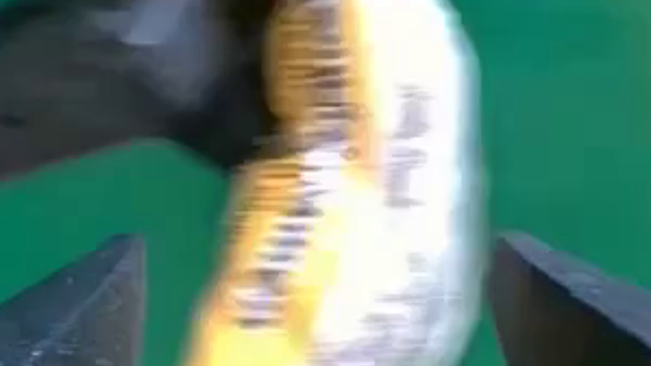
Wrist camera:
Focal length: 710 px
Quick one: the spot at x=96, y=147 or the spot at x=597, y=125, which is farther out from the camera? The spot at x=597, y=125 is further.
Quick one: the spot at x=549, y=151 or the spot at x=321, y=208, which is farther out from the camera? The spot at x=549, y=151 is further.
Quick one: the spot at x=155, y=53 or the spot at x=129, y=310, which is farther out from the camera? The spot at x=155, y=53 is further.
How far from the camera would you say the spot at x=201, y=51 is, in m? About 0.129 meters.
